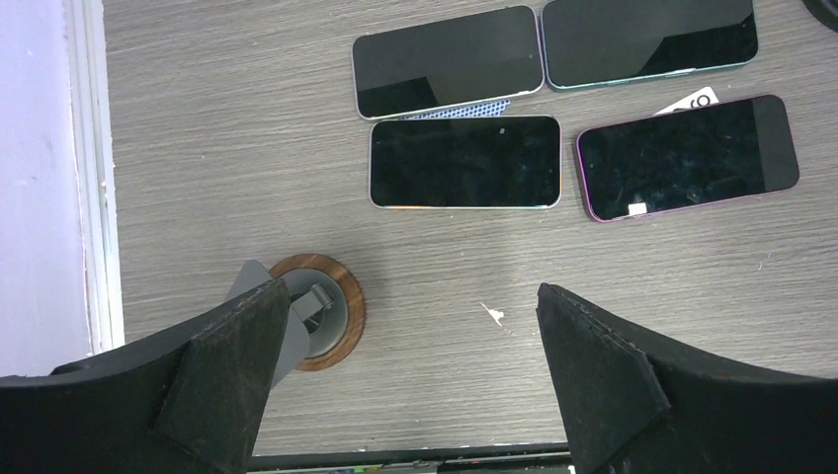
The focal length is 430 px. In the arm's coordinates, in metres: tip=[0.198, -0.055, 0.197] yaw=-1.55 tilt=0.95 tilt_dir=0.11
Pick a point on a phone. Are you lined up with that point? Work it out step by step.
Phone: pixel (703, 155)
Where the gripper would land, going straight down: (443, 280)
Error right in the image ≈ 0.189 m
Error up in the image ≈ 0.089 m
Image right, in the arm's axes = (cos(yaw), sin(yaw)) = (cos(-1.55), sin(-1.55)) = (0.021, -1.000)
Image up, in the arm's axes = (-sin(yaw), cos(yaw)) = (1.000, 0.021)
Move = error right * image right + error up * image up = 0.189 * (0.021, -1.000) + 0.089 * (1.000, 0.021) = (0.093, -0.187) m
New position = tip + move = (0.198, -0.055) + (0.093, -0.187) = (0.291, -0.242) m
Distance to move = sqrt(0.093^2 + (-0.187)^2) = 0.209 m
Lined up (within 0.02 m)? 0.209 >= 0.02, so no
